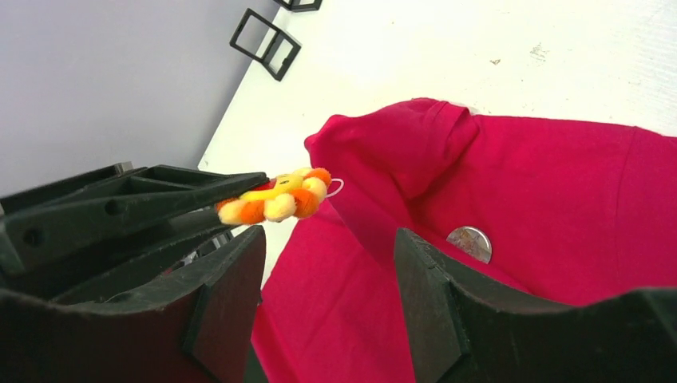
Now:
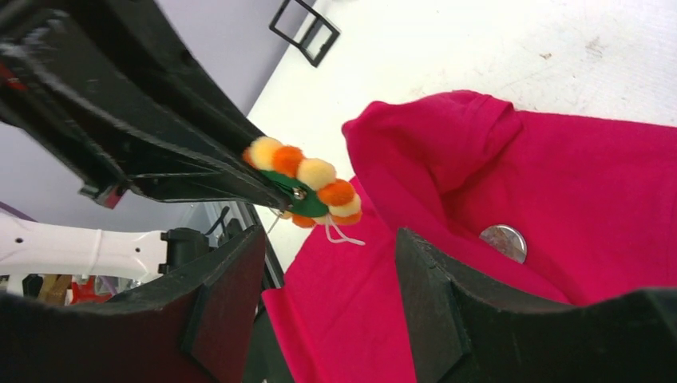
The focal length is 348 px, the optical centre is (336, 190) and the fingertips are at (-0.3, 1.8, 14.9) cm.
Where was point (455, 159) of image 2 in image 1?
[417, 165]
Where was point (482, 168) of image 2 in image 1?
[444, 173]
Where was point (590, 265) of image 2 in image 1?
[550, 260]
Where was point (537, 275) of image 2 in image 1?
[503, 273]
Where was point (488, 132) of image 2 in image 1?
[447, 137]
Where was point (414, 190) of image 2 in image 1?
[379, 199]
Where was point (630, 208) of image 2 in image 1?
[581, 203]
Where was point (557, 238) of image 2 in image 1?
[518, 235]
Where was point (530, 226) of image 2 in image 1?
[493, 226]
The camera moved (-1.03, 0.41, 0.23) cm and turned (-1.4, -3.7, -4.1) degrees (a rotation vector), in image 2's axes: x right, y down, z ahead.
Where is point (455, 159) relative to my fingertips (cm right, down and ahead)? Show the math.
Match in image 1: (417, 165)
Lens distortion: small
Without the rotation = (417, 165) rotated by (1.4, 3.7, 4.1) degrees = (443, 163)
Shift in x = 443 - 455 = -12 px
Pixels from centre = 443 - 336 = 107 px
Depth = (focal length · move right - pixels from centre · move ahead) / shift = (348 · (-1.03) - 107 · 0.23) / (-12) = (-358.44 - 24.61) / (-12) = -383.05 / (-12) = 31.9 cm
Right of the camera = (x - centre x) · depth / focal length = (455 - 336) · 31.9 / 348 = 10.9 cm
Down from the camera = (y - centre y) · depth / focal length = (159 - 190) · 31.9 / 348 = -2.8 cm
Offset = (right, down, depth) - fingertips = (10.9, -2.8, 31.9) - (-0.3, 1.8, 14.9) = (11.2, -4.6, 17.0) cm
Would closing now pinch that exact spot? no
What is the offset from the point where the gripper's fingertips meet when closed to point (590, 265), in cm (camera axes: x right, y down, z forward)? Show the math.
Match in image 1: (550, 260)
Lens distortion: small, but the parallax is too slight for a reliable depth
Estimated depth ≈ 26.7 cm
Right of the camera ≈ 19.8 cm
Down from the camera ≈ 5.8 cm
Offset = (right, down, depth) - fingertips = (19.8, 5.8, 26.7) - (-0.3, 1.8, 14.9) = (20.1, 4.0, 11.8) cm
Would closing now pinch that exact spot? no
